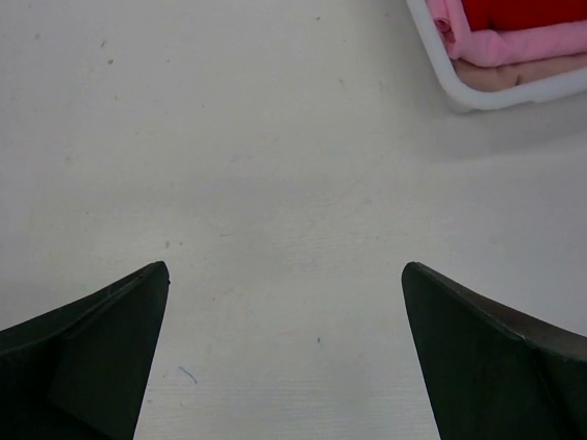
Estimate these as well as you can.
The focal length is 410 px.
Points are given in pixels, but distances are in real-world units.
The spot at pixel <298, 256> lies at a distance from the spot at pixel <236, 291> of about 7.2 cm.
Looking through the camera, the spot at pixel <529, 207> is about 39.7 cm away.
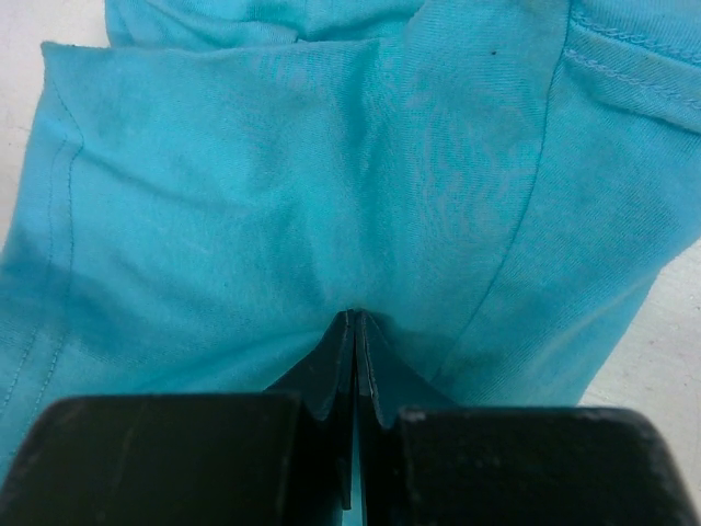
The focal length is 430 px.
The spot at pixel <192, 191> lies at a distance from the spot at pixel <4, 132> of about 10.1 cm.
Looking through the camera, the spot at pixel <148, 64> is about 12.7 cm away.
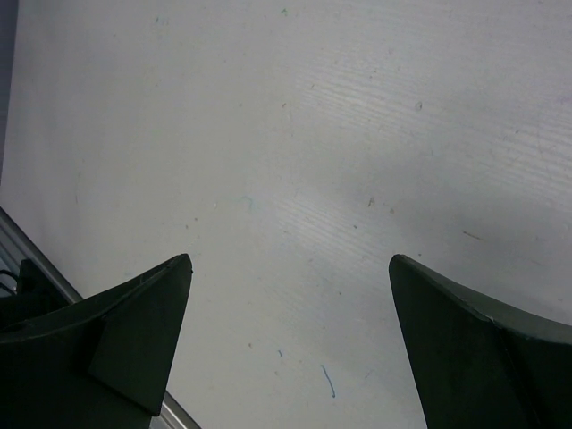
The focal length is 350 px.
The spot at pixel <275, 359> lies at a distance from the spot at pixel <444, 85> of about 23.2 cm.
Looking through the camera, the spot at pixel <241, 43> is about 28.8 cm away.
